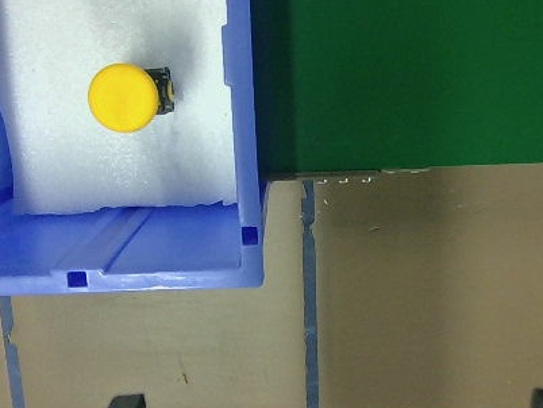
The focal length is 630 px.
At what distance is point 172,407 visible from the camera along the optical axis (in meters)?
0.53

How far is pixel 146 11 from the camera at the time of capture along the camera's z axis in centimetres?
41.7

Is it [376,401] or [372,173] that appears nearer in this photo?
[372,173]

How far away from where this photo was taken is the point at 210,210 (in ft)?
1.46

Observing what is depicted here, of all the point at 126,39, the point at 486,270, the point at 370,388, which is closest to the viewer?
the point at 126,39

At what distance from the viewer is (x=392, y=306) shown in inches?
19.58

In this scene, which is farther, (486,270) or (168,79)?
(486,270)

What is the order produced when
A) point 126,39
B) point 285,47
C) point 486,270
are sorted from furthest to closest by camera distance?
point 486,270 > point 126,39 > point 285,47

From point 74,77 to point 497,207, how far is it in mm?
319

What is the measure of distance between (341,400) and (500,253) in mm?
176

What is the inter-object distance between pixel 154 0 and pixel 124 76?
9.2cm

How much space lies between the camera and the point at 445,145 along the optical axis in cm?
39.8

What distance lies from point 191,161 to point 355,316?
0.593 feet

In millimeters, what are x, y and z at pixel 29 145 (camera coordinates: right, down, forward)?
(-168, -41, 442)

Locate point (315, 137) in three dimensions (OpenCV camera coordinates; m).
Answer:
(0.028, -0.043, 0.402)

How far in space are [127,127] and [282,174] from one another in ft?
0.34

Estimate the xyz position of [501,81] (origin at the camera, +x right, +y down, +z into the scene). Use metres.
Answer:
(0.144, -0.077, 0.388)

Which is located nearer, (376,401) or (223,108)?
(223,108)

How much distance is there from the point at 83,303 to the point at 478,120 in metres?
0.33

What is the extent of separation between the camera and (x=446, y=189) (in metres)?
0.47

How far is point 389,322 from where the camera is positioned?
502mm

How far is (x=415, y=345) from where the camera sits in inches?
19.95

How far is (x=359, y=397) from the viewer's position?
52.2 centimetres
